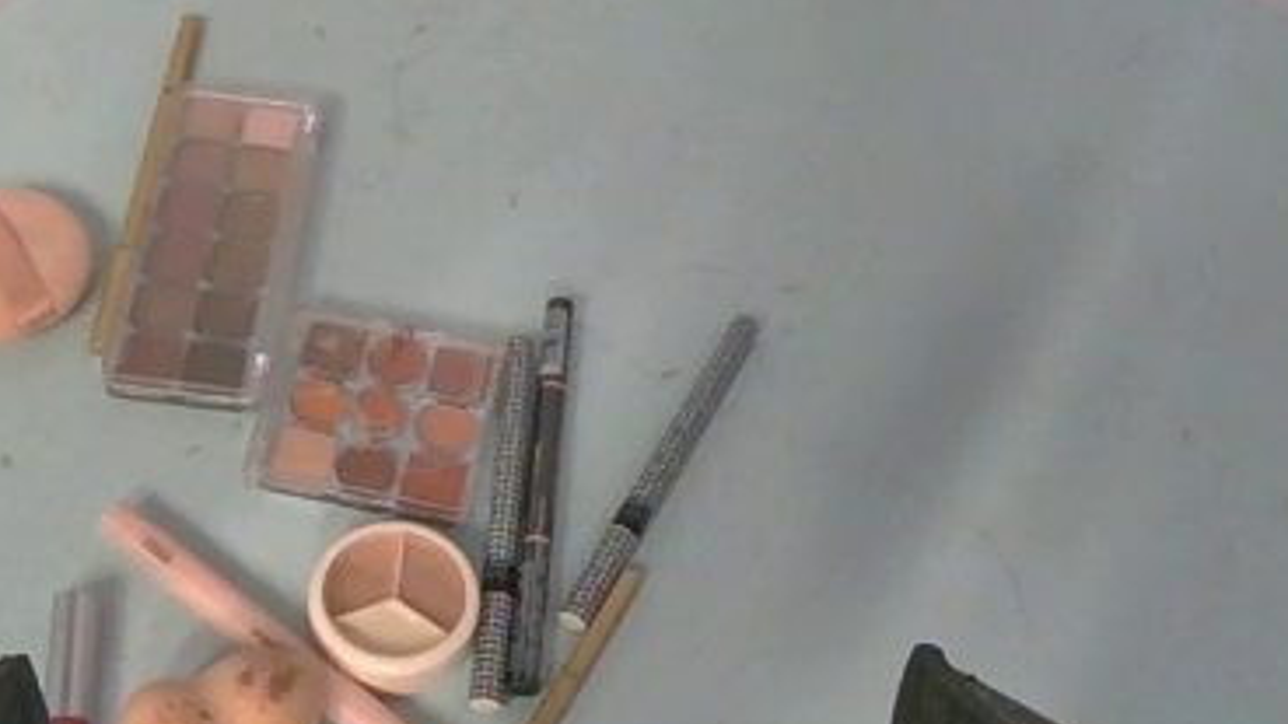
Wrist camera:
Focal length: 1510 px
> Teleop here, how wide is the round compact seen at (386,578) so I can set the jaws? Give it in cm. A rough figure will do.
5
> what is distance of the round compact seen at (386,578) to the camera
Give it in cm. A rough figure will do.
44
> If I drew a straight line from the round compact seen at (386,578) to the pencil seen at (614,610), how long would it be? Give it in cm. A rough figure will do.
7
